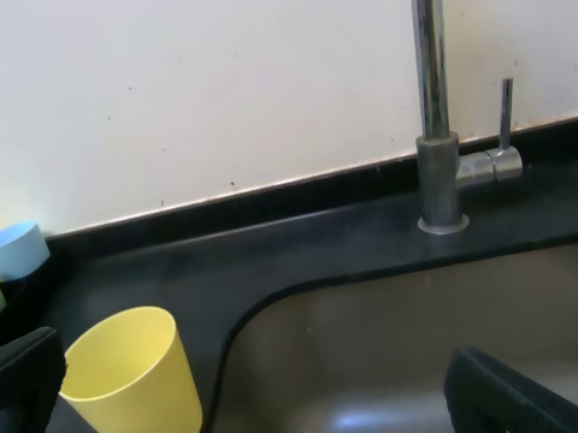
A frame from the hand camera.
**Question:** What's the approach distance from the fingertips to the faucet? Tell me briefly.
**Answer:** Still 28.8 centimetres.

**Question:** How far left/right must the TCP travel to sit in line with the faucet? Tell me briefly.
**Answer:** 18.3 centimetres right.

